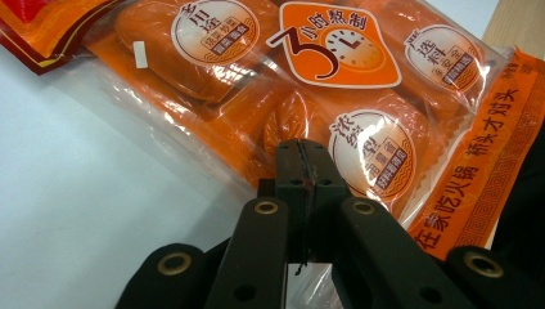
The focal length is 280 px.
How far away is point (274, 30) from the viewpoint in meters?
0.12

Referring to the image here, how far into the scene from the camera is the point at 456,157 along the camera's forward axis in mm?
129

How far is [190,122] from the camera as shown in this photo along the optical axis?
106 mm

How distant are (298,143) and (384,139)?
0.04 meters

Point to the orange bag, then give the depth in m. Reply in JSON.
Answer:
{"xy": [309, 97], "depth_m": 0.113}

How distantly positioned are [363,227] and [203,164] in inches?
2.69

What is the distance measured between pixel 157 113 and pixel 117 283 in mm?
63

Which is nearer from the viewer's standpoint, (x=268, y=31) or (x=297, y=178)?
(x=297, y=178)

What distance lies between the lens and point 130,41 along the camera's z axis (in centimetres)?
10.5

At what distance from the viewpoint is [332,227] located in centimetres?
7.7

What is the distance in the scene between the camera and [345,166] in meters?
0.10

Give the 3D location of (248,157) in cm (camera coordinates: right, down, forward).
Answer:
(-0.9, 0.1, 10.3)

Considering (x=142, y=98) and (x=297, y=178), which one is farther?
(x=142, y=98)

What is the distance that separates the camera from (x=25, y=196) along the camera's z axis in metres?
0.10

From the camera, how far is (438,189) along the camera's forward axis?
11.9cm

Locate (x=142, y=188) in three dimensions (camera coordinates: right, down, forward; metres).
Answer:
(-0.052, 0.013, 0.111)

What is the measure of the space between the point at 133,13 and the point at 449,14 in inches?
7.35

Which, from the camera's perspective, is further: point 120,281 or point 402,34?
point 402,34
